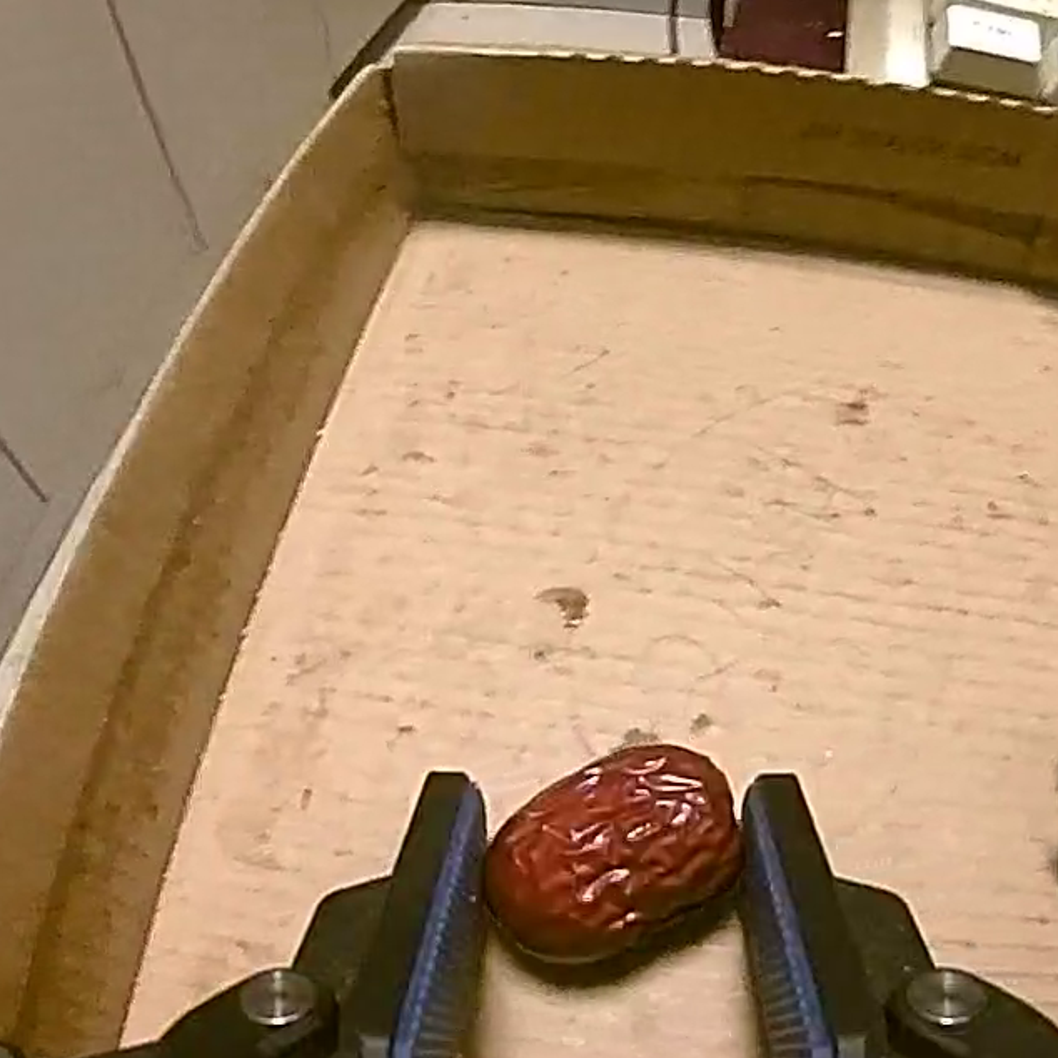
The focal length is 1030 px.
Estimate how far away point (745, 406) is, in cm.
17.5
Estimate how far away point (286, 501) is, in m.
0.164
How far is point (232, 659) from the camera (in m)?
0.150
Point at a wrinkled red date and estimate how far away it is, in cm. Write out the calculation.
Position in the image: (636, 835)
Edges: (494, 919), (729, 790)
Span in the image = √((729 − 494)² + (919 − 790)²) = 268 px
Real span ≈ 3.1 cm
Depth = focal length × real span / span in the image = 1030 × 3.1 / 268 = 11.9 cm
